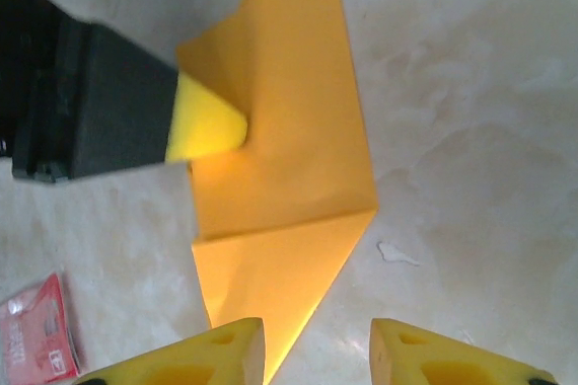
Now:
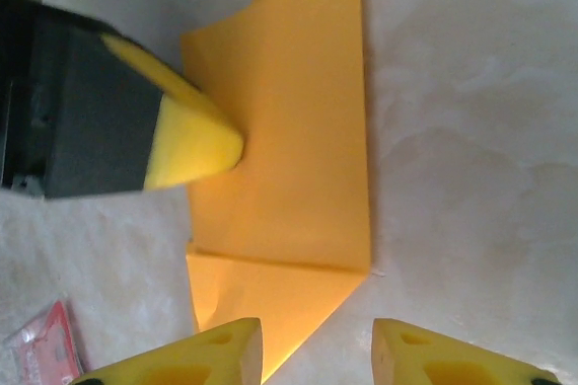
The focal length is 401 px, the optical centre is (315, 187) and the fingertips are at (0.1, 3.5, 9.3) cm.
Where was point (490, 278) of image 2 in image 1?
[531, 272]
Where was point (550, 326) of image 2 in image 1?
out of view
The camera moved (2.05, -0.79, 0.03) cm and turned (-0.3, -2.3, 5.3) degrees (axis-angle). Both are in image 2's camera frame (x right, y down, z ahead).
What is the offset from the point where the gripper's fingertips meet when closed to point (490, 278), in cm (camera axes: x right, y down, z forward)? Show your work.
Same point in image 1: (531, 272)
Lens distortion: small
Without the rotation = (531, 272) rotated by (0.3, 2.3, -5.3) degrees = (559, 250)
Shift in x = 559 - 490 = 69 px
Pixels from centre = 559 - 315 = 244 px
Depth = (focal length * move right - pixels from centre * move ahead) / shift = (401 * 2.05 - 244 * 0.03) / 69 = (822.05 - 7.32) / 69 = 814.73 / 69 = 11.8 cm
Right of the camera = (x - centre x) * depth / focal length = (490 - 315) * 11.8 / 401 = 5.1 cm
Down from the camera = (y - centre y) * depth / focal length = (278 - 187) * 11.8 / 401 = 2.7 cm
From the fingertips = (right, down, depth) - fingertips = (5.1, 2.7, 11.8) - (0.1, 3.5, 9.3) = (5.0, -0.8, 2.5) cm
Between the fingers? no
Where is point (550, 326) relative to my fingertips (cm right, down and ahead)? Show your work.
Same point in image 1: out of view, so can't triangulate
Depth ≈ 10.8 cm
Right of the camera = (x - centre x) * depth / focal length = (550 - 315) * 10.8 / 401 = 6.3 cm
Down from the camera = (y - centre y) * depth / focal length = (326 - 187) * 10.8 / 401 = 3.7 cm
From the fingertips = (right, down, depth) - fingertips = (6.3, 3.7, 10.8) - (0.1, 3.5, 9.3) = (6.2, 0.2, 1.5) cm
Between the fingers? no
